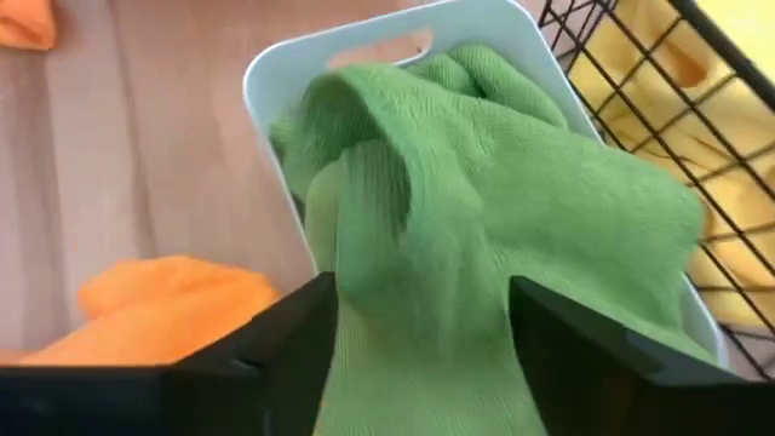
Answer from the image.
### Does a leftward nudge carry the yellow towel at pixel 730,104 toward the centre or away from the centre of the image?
Toward the centre

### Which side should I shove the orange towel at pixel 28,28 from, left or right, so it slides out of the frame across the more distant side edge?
Left

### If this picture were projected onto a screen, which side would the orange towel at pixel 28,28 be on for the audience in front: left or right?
Left

